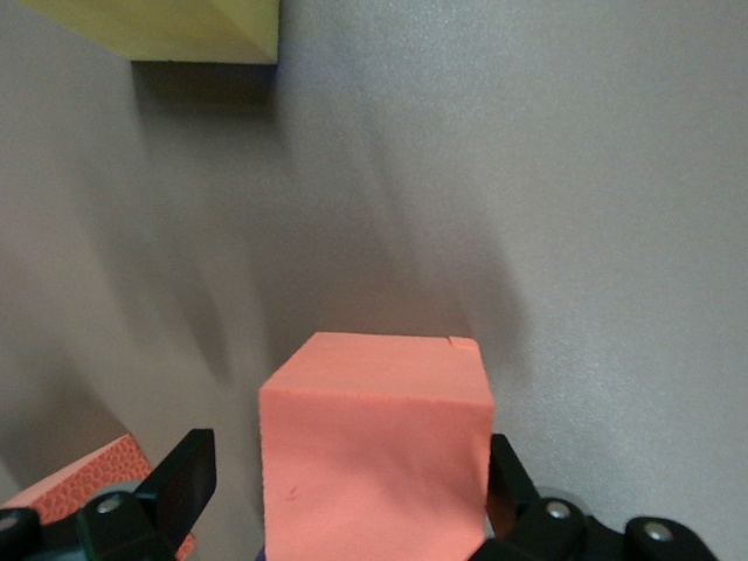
> To line up with the gripper, should the yellow block seen at 144,29 travel right or left across the picture?
Right
> Is the orange block seen at 375,421 within a 3cm straight-line reach from the fingertips of the gripper? Return a boolean.
False
> Relative to the photo, should the orange block seen at 375,421 be pushed down or up so it arrives at the yellow block seen at 144,29?
Up
